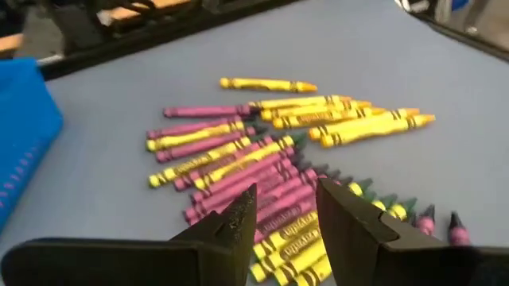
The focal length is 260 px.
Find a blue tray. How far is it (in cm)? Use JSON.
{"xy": [30, 116], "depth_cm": 19.9}
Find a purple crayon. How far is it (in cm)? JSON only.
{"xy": [202, 111], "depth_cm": 22.3}
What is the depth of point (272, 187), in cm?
17.0
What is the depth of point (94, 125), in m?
0.233
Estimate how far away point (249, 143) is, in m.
0.198
